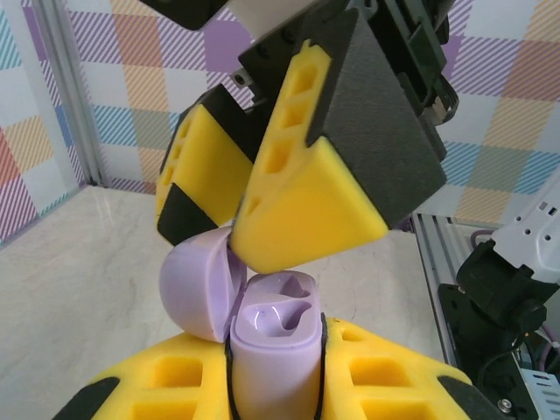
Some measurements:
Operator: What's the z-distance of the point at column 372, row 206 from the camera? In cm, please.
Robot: Its depth is about 8.9 centimetres.
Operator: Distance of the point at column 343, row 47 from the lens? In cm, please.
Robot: 8.4 centimetres from the camera.
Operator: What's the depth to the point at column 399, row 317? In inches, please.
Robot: Roughly 19.4 inches from the viewpoint.
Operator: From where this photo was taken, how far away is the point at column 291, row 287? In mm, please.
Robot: Roughly 97 millimetres.
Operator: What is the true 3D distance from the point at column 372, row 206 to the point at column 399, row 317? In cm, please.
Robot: Roughly 45.8 centimetres in a straight line.
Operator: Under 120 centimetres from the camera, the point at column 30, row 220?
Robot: yep
